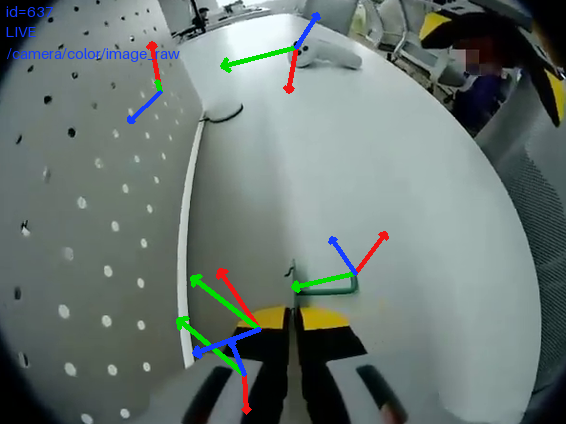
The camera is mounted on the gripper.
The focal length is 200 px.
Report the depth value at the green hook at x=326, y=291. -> 12.3 cm
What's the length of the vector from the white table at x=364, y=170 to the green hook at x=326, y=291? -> 10.8 cm
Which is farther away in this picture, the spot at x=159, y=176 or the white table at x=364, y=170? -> the white table at x=364, y=170
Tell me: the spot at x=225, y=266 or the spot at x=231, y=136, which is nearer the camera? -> the spot at x=225, y=266
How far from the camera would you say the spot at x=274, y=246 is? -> 14.6 cm
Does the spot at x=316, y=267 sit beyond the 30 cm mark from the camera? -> no
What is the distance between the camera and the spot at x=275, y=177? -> 17.6 cm
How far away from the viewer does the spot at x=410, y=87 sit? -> 23.1 cm
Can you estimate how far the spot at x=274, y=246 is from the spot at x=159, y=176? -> 10.6 cm
